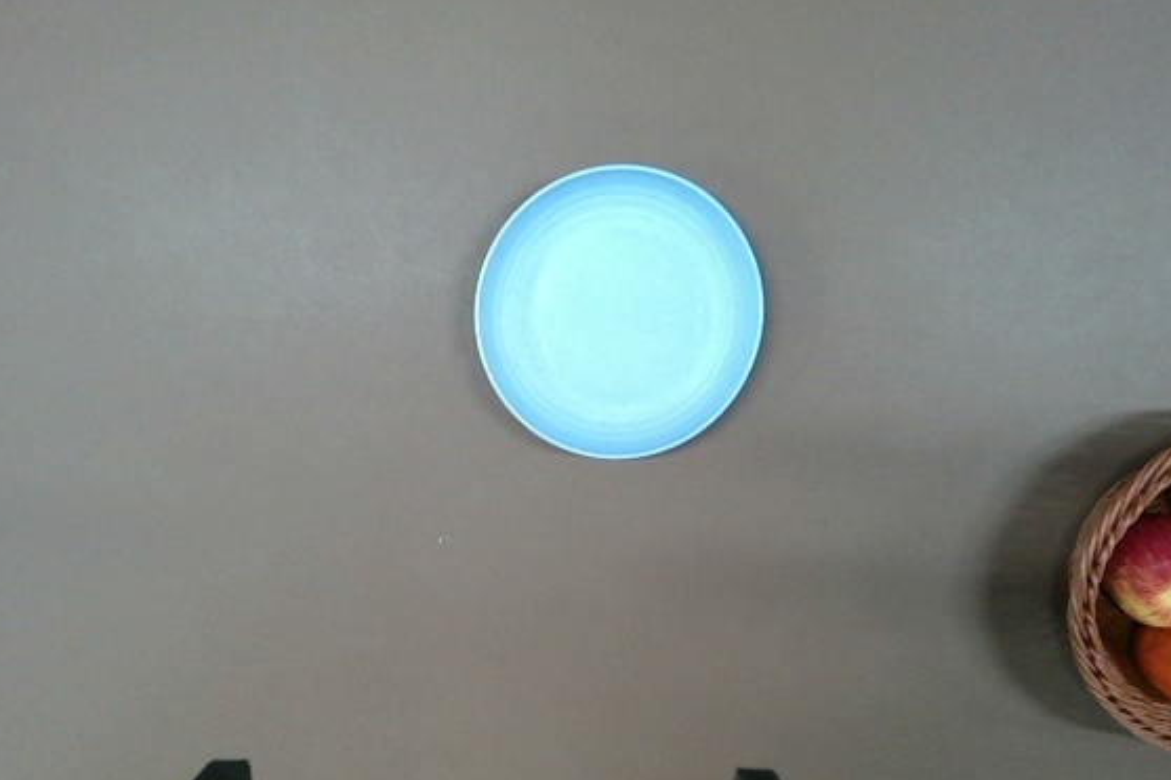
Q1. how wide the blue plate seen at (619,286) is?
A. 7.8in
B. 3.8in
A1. A.

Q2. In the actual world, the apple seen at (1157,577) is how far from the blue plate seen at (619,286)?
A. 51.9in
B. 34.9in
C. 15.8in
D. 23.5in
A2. C.

